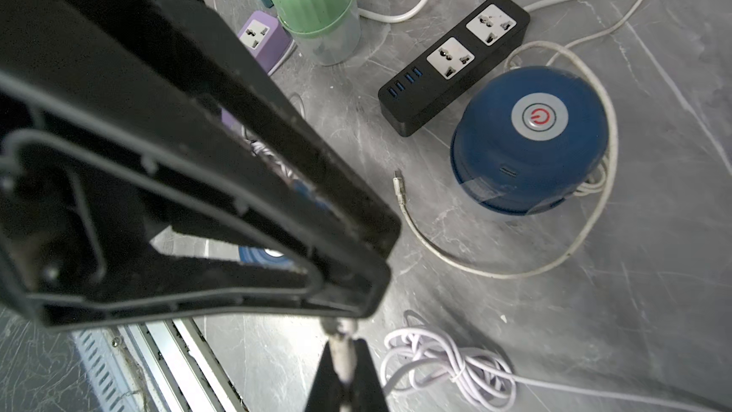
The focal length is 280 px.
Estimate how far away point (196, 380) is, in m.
0.304
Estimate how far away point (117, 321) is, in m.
0.072
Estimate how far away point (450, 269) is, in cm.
26.6
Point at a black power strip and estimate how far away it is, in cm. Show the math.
Location: (470, 50)
Edges: (436, 40), (472, 85)
Size in the image = √((472 − 436)² + (85 − 40)²) = 58 px
True size ≈ 5.7 cm
Distance = focal length × true size ÷ size in the image = 280 × 5.7 ÷ 58 = 27.5 cm
